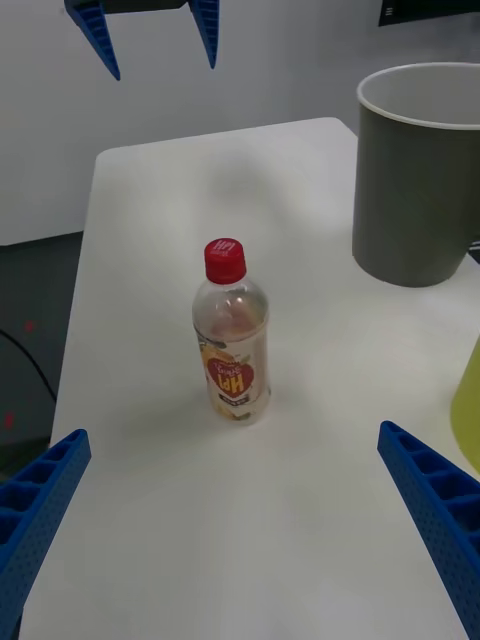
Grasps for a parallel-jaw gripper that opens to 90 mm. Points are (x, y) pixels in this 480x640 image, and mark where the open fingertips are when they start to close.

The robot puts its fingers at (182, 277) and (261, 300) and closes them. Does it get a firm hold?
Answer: Yes

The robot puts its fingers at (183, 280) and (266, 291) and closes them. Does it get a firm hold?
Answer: Yes

